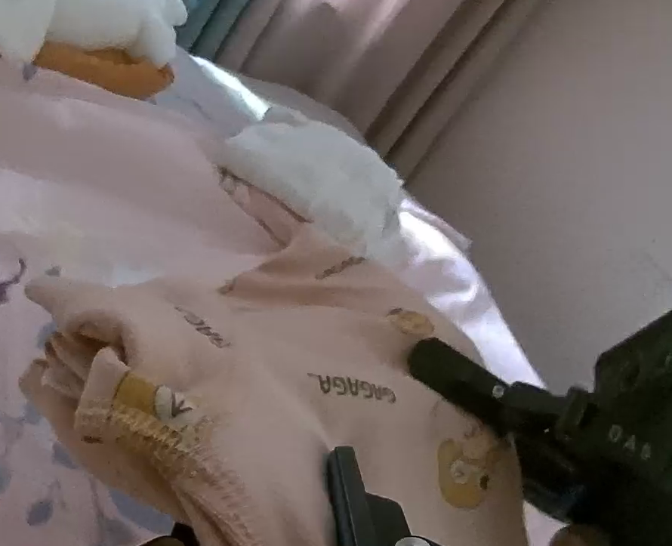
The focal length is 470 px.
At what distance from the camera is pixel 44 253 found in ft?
1.139

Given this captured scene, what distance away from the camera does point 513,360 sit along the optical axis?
0.832 m

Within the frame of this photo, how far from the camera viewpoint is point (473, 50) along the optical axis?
1470mm

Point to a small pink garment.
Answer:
(299, 369)

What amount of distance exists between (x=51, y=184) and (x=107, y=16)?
0.285m

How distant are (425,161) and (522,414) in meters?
1.630

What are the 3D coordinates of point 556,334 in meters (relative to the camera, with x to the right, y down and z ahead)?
(0.617, 0.152, 1.187)

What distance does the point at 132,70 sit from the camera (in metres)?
0.594

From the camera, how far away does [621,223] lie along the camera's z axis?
1103 millimetres

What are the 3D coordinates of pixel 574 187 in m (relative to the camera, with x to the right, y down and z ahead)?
(0.698, -0.269, 1.227)

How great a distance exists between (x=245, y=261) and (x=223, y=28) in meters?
0.933

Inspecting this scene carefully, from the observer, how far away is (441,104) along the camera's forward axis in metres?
1.555

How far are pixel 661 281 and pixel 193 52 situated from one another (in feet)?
4.479

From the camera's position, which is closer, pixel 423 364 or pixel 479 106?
pixel 423 364

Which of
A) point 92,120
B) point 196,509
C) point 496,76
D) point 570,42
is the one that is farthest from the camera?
point 496,76

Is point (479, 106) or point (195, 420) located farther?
point (479, 106)

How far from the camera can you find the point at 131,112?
0.546m

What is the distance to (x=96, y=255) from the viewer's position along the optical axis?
15.31 inches
